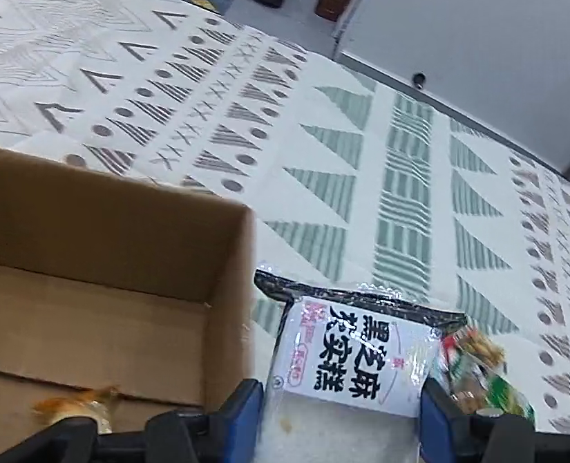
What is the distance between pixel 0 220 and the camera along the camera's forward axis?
258 mm

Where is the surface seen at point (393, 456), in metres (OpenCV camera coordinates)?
(0.029, 0.061, 0.128)

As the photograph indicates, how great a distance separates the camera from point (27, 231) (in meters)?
0.266

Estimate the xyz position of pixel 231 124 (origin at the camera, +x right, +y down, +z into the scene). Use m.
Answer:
(-0.053, -0.104, 0.490)

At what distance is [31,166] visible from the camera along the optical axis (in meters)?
0.235

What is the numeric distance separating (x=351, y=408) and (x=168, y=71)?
469mm

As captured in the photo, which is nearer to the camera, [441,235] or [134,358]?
[134,358]

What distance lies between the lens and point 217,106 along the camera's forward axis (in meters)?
0.507

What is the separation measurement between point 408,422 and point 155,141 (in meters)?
0.362

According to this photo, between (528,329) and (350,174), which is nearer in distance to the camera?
(528,329)

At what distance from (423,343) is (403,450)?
32 mm

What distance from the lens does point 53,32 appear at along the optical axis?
493mm

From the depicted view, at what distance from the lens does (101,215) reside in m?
0.260

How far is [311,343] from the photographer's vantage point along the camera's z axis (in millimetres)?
142

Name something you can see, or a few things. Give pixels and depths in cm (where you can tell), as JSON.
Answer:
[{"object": "patterned bedspread", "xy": [137, 81], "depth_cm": 49.2}, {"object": "open cardboard box", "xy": [68, 248], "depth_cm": 27.7}, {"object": "flat clear packet", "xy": [345, 394]}]

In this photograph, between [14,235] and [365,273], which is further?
[365,273]

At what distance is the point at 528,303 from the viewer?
0.467 meters

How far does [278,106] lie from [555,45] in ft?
4.342
